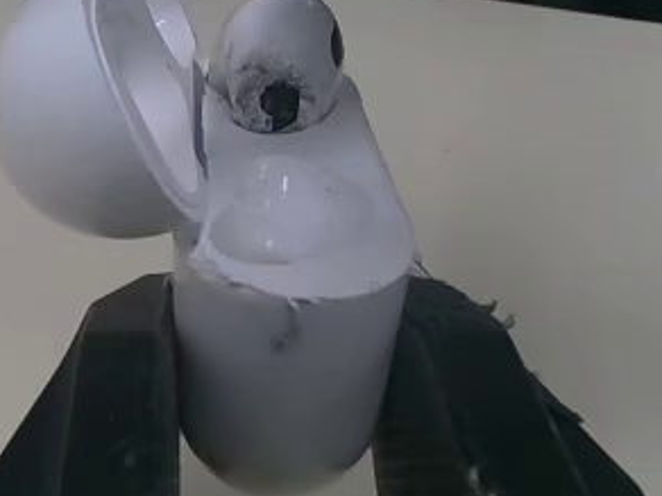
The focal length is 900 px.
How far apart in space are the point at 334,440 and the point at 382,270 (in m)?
0.02

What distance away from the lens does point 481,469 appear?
0.07 metres

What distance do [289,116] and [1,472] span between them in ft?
0.13

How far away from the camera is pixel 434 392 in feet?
0.24

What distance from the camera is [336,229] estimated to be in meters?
0.07

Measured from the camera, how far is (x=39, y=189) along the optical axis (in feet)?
0.24

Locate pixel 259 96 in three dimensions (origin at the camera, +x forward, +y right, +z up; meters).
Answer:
(0.081, -0.007, 0.014)

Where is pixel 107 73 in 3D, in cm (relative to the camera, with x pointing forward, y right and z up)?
(6.8, -1.8, 1.4)

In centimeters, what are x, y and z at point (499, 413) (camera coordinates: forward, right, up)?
(7.0, 1.3, -1.3)

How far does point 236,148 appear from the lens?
80 mm

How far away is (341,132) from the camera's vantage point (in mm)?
84

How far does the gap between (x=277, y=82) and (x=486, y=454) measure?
0.04 m

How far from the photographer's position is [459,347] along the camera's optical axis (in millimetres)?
77

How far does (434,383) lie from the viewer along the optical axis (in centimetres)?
7.3

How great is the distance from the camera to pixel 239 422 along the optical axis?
7.7 cm

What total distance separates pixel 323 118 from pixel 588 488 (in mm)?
39

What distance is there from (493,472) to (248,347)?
2.1 centimetres
